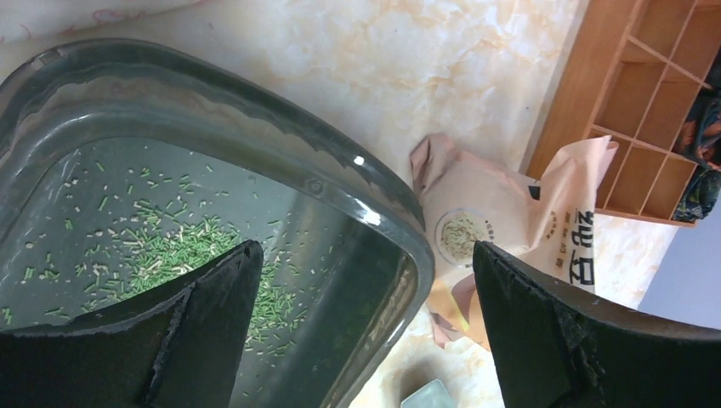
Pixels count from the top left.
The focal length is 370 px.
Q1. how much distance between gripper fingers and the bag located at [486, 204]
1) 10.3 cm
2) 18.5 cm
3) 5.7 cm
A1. 2

